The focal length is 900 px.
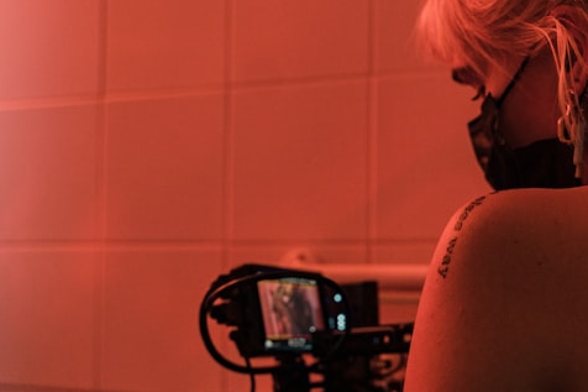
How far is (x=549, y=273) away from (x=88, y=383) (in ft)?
4.54

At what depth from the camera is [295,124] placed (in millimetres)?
1660

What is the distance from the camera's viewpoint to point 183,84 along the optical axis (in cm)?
178

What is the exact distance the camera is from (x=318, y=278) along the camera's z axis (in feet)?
3.41

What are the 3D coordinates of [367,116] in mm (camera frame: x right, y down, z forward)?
(131, -140, 1594)

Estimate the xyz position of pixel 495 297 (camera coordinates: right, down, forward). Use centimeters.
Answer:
(14, 7, 62)

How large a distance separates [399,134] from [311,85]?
20 cm

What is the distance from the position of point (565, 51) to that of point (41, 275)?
4.55 feet

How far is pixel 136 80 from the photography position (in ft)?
6.00

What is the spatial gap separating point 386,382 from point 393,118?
1.57ft

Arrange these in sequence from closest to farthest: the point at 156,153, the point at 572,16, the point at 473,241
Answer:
the point at 473,241 < the point at 572,16 < the point at 156,153

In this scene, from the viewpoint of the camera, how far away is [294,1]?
168 centimetres

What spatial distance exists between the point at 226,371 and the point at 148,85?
0.58 meters

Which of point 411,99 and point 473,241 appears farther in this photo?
point 411,99

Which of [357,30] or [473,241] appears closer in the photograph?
[473,241]

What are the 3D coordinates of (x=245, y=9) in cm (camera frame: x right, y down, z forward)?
(-9, -35, 173)

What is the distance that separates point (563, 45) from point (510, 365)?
11.9 inches

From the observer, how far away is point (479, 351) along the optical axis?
621 mm

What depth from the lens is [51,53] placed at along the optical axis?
75.8 inches

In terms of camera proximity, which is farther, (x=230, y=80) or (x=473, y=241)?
(x=230, y=80)

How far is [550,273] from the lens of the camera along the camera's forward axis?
2.04 feet

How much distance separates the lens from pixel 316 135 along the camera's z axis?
164 cm

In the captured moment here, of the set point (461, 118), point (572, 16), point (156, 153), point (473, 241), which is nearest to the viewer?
point (473, 241)
